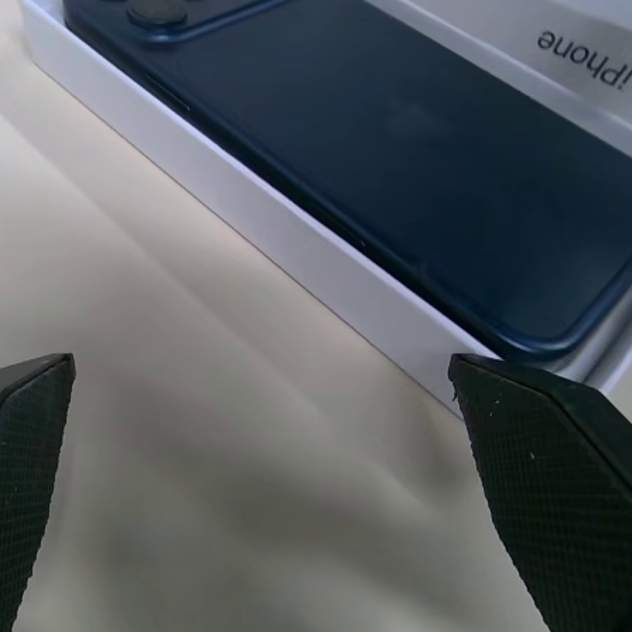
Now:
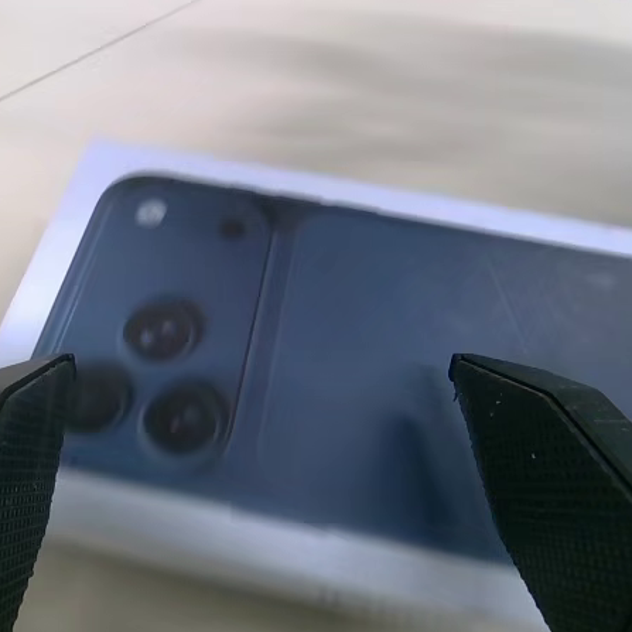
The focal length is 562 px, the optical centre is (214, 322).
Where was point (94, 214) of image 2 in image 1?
out of view
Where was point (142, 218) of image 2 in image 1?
out of view
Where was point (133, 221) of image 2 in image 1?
out of view
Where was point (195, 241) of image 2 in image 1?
out of view
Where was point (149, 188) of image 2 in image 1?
out of view
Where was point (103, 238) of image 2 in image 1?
out of view
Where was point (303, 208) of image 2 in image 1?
out of view
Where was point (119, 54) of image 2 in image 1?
out of view
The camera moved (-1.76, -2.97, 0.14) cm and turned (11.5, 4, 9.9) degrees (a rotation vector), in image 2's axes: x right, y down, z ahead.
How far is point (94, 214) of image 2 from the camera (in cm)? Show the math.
In image 1: out of view, so can't triangulate
Depth ≈ 13.2 cm
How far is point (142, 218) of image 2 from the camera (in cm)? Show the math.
In image 1: out of view, so can't triangulate
Depth ≈ 13.1 cm
